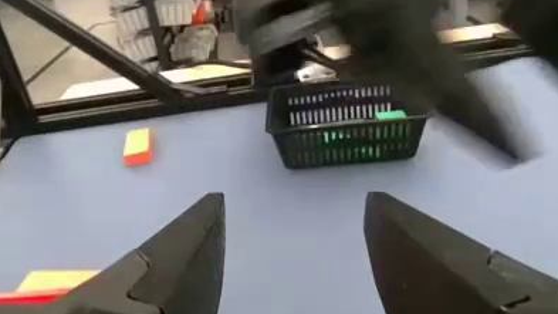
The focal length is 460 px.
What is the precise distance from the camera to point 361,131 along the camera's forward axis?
422 mm

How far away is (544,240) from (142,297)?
34.8 cm

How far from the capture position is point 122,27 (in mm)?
2529

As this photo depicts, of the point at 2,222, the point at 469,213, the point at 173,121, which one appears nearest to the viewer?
the point at 469,213

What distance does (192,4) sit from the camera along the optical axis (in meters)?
2.61

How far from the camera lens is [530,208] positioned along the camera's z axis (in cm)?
36.7

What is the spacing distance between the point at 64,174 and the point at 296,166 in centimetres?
26.1

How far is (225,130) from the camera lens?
1.773 ft

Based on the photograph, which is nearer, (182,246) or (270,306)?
(182,246)

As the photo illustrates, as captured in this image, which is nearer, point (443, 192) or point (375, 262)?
point (375, 262)

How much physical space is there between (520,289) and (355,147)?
1.219 feet

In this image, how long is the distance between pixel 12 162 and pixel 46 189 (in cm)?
10.3

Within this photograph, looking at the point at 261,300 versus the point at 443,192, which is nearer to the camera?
the point at 261,300

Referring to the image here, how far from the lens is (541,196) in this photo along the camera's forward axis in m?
0.38

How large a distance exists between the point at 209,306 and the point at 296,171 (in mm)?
363

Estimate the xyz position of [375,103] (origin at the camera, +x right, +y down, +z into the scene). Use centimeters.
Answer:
(10.5, -6.0, 50.8)

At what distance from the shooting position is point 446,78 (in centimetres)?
16.3

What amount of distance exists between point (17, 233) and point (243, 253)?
0.22 metres

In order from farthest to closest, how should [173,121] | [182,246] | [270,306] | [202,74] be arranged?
[202,74]
[173,121]
[270,306]
[182,246]

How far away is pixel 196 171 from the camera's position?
1.541ft

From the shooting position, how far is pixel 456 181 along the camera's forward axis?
40.6 cm

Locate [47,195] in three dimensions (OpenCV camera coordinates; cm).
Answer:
(-24.1, 4.0, 46.4)

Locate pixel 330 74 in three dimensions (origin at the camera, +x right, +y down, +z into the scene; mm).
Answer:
(65, -107, 596)
